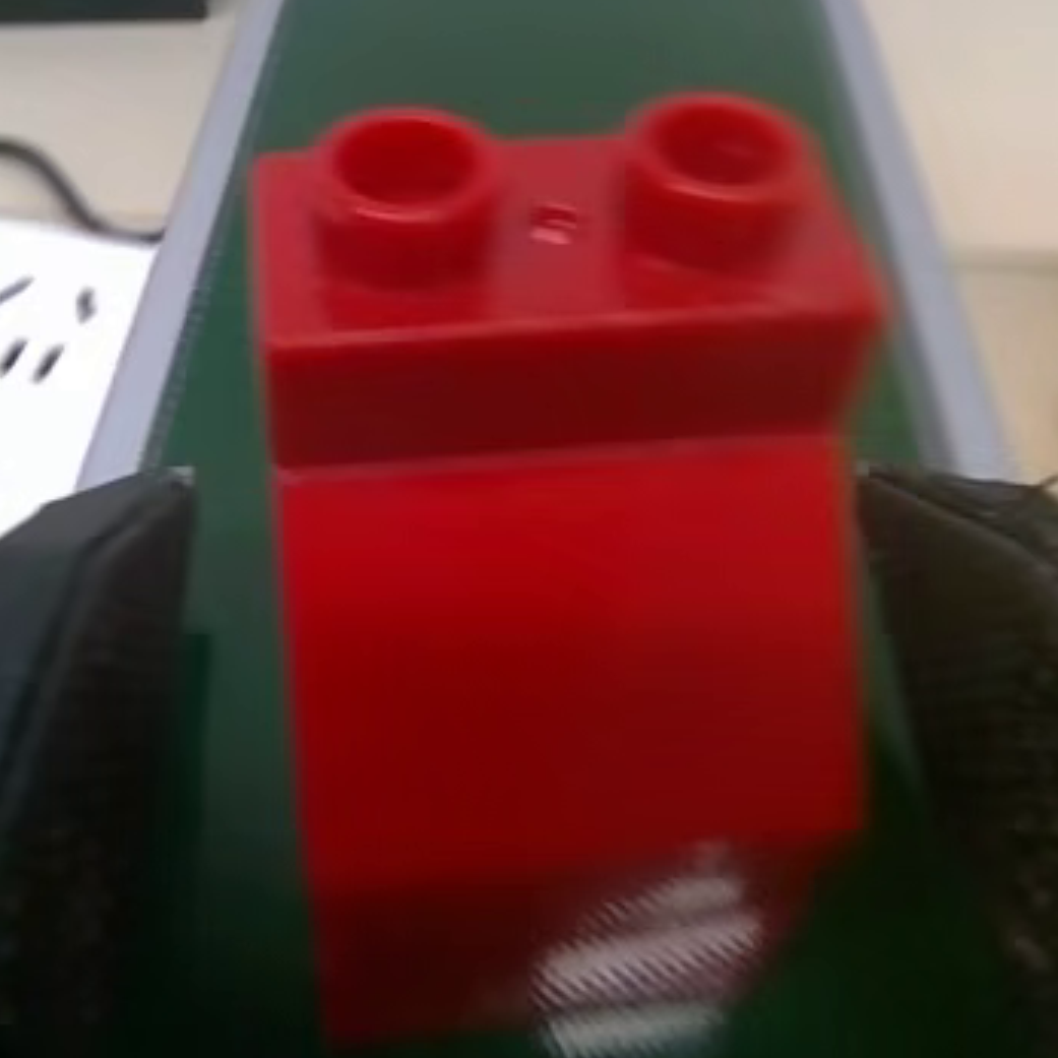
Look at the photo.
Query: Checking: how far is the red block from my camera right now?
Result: Approx. 7.7 cm
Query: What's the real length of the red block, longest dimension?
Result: Approx. 5.3 cm
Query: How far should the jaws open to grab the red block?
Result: Approx. 3.8 cm
